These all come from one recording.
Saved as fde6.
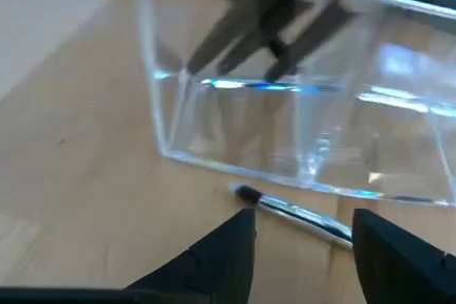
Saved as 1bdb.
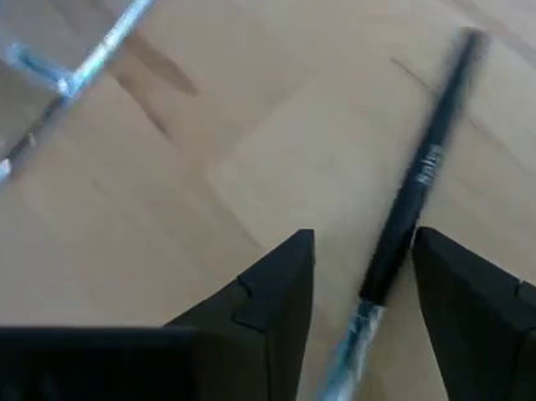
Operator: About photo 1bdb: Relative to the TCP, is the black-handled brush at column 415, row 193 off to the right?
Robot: yes
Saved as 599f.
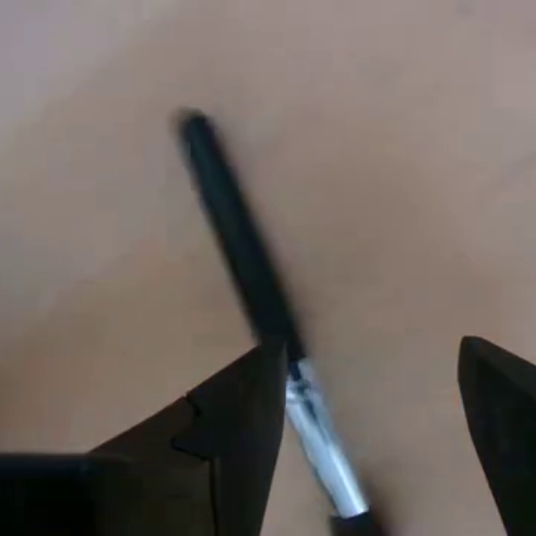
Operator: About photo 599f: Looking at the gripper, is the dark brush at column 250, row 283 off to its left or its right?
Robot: left
